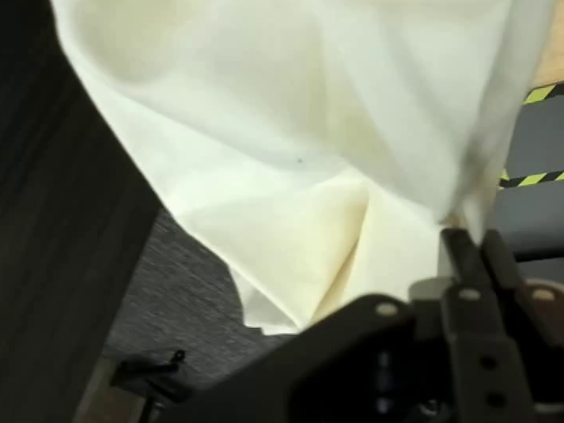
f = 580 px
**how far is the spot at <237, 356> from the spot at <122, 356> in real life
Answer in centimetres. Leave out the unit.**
88.2

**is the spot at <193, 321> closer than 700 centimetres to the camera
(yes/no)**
Yes.

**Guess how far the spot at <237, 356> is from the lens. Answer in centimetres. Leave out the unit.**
399.7

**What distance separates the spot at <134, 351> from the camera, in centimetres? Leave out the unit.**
419.8

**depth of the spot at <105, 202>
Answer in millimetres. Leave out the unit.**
885

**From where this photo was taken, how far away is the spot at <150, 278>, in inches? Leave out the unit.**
130.6

